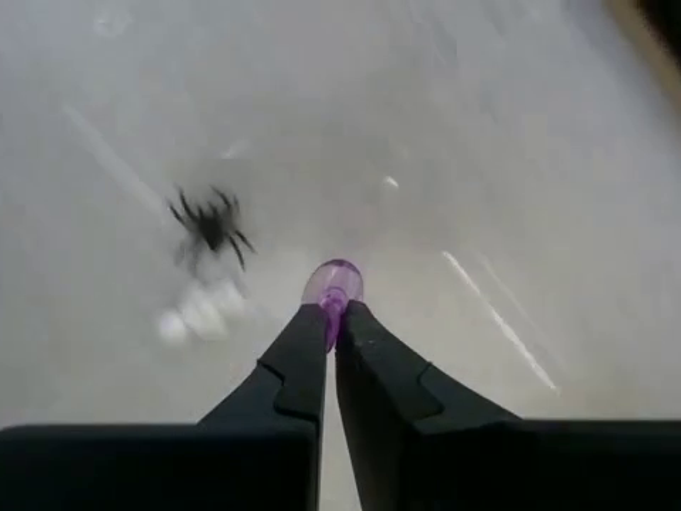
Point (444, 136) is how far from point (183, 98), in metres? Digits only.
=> 0.094
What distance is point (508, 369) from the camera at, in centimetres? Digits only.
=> 19.5
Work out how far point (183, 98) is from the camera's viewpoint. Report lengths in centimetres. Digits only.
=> 15.9
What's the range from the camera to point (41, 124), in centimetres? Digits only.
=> 15.8
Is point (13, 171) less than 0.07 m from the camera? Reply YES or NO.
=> NO
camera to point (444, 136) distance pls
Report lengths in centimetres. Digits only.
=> 16.9
